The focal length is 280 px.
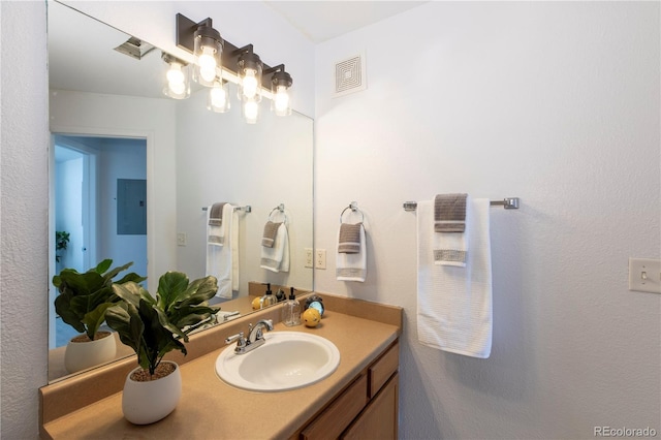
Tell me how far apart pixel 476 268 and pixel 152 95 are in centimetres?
146

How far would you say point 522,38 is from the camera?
118 cm

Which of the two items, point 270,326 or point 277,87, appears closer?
point 270,326

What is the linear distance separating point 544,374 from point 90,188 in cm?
184

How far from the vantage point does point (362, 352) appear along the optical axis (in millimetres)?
1146

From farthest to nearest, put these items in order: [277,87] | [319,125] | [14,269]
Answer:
1. [319,125]
2. [277,87]
3. [14,269]

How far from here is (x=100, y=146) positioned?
3.03 ft

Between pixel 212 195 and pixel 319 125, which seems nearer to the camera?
pixel 212 195

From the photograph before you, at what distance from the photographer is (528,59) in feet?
3.85

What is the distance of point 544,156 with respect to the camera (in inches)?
45.0

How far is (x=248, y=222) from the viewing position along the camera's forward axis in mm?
1479

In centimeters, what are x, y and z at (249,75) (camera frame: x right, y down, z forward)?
(-37, -66, 127)

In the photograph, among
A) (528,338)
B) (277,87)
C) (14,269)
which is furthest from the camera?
(277,87)

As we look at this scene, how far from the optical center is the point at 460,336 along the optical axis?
1.18 meters

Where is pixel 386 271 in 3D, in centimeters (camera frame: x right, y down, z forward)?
(30, 27, 150)

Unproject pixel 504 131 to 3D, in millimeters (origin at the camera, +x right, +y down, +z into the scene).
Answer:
(761, -386, 1221)

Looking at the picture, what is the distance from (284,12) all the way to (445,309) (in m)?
1.68

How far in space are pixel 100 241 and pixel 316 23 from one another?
1.48 meters

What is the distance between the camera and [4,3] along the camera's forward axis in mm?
695

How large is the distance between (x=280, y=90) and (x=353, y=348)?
1301 mm

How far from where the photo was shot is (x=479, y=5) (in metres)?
1.26

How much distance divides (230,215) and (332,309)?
795 mm

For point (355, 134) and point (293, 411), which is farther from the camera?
point (355, 134)
